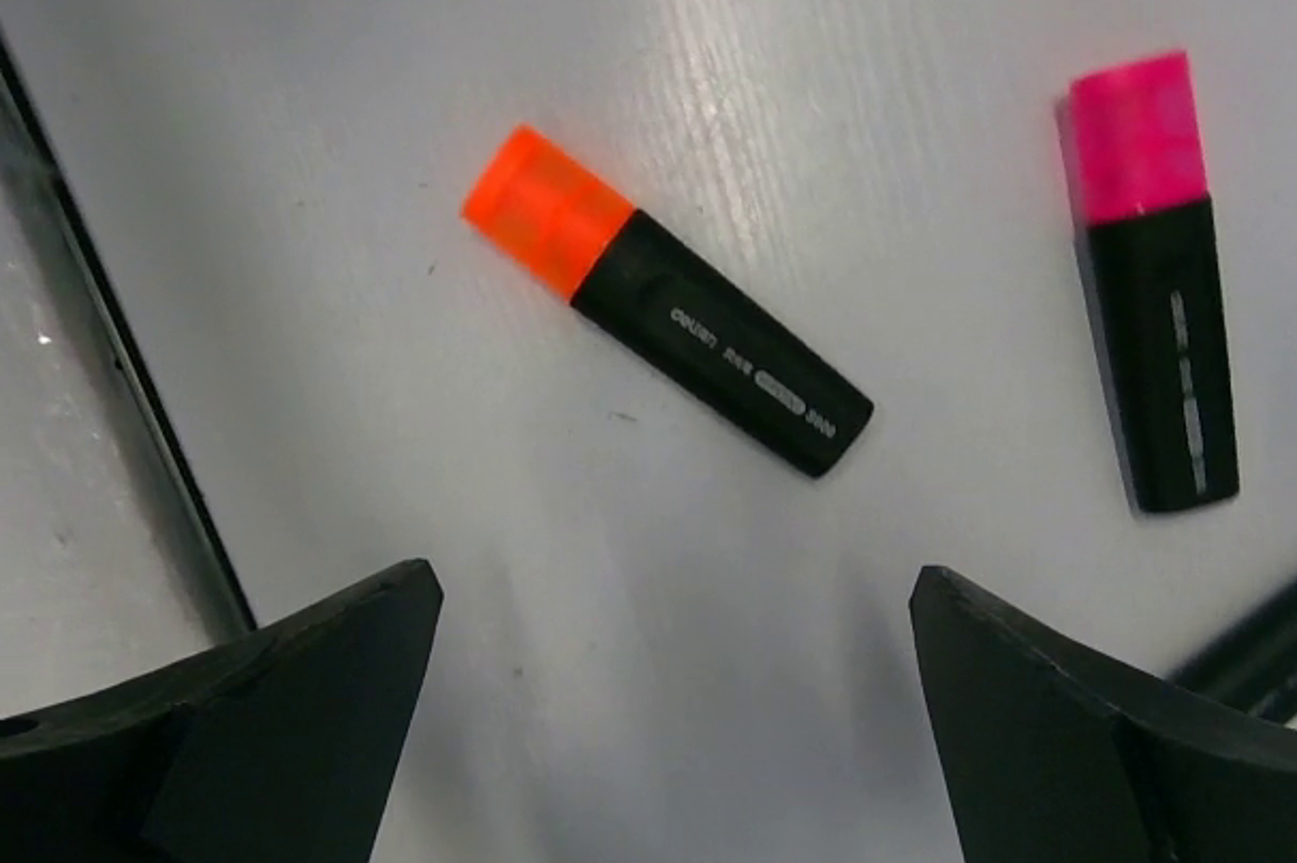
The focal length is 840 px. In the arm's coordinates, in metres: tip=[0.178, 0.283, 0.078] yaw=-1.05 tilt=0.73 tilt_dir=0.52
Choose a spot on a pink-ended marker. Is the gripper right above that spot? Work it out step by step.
Pink-ended marker: at (1137, 137)
Where the gripper would land: (681, 514)
Error right in the image ~ 0.101 m
Error up in the image ~ 0.087 m
Image right, in the arm's axes = (cos(yaw), sin(yaw)) = (cos(-1.05), sin(-1.05)) = (0.498, -0.867)
Image up, in the arm's axes = (-sin(yaw), cos(yaw)) = (0.867, 0.498)
Move = error right * image right + error up * image up = 0.101 * (0.498, -0.867) + 0.087 * (0.867, 0.498) = (0.126, -0.044) m
Target = tip + move = (0.178, 0.283) + (0.126, -0.044) = (0.304, 0.239) m
Length of the move = sqrt(0.126**2 + (-0.044)**2) = 0.133 m
Lined up (within 0.02 m)? 0.133 >= 0.02, so no
